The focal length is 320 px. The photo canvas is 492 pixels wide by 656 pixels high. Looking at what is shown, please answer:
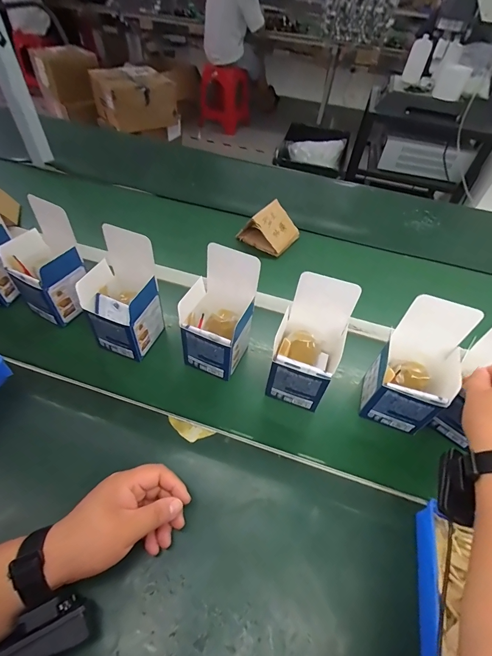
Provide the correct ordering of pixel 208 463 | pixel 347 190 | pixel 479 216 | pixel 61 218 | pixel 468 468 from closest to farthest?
pixel 468 468, pixel 208 463, pixel 61 218, pixel 479 216, pixel 347 190

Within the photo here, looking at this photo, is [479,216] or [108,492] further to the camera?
[479,216]

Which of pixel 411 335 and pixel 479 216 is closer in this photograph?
pixel 411 335

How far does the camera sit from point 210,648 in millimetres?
309

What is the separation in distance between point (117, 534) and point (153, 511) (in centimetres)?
3.7

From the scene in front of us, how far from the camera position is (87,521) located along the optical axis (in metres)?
0.30

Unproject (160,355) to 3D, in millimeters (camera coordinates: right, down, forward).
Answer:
(-145, 46, 541)

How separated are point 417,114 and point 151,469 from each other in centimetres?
226.1

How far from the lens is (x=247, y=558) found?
36.2cm

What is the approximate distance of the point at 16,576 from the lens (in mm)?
271

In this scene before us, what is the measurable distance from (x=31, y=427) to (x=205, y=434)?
239mm

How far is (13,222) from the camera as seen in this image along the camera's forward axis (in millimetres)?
655

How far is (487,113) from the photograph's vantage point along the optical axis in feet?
5.64

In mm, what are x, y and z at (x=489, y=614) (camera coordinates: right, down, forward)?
(176, 207, 231)

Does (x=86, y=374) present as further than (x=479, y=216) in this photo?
No

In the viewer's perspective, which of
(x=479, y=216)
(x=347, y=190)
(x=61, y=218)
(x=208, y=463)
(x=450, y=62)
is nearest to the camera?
(x=208, y=463)

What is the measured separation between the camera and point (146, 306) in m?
0.49

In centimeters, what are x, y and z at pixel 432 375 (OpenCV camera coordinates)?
(26.7, 6.8, 45.7)

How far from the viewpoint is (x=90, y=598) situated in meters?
0.32

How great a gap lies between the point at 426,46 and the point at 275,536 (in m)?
2.48

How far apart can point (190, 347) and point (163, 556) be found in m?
0.26

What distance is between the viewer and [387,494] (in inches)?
16.00

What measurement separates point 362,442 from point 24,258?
0.62 m
